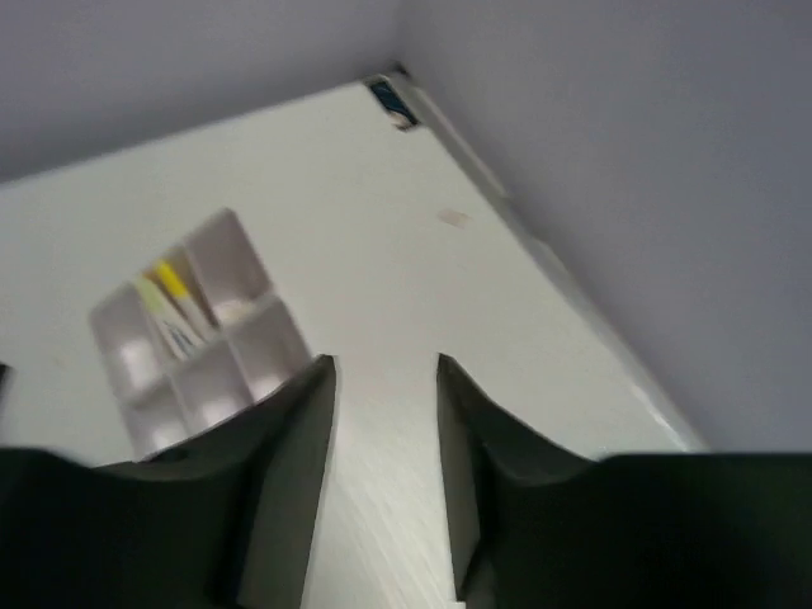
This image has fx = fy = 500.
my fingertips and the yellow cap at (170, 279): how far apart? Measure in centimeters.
32.8 cm
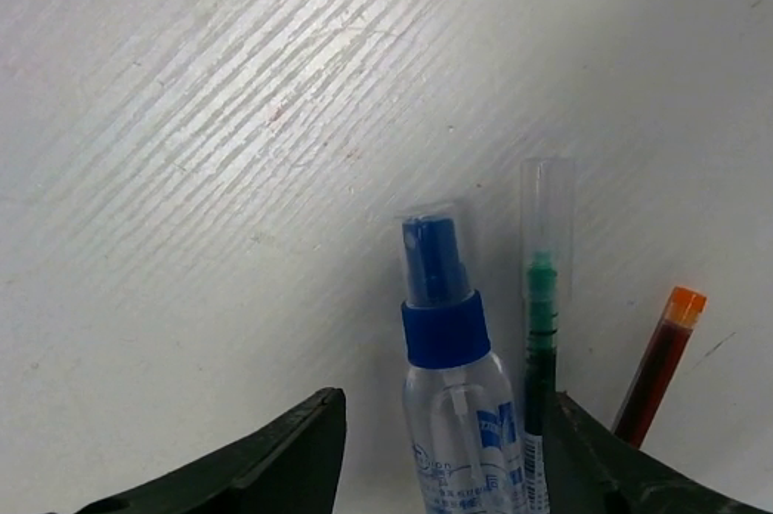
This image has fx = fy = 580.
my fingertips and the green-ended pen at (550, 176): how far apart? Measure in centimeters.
7.2 cm
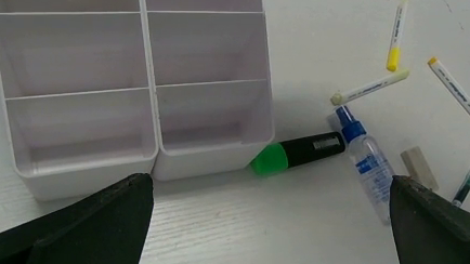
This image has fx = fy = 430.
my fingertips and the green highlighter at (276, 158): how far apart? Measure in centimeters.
26.2 cm
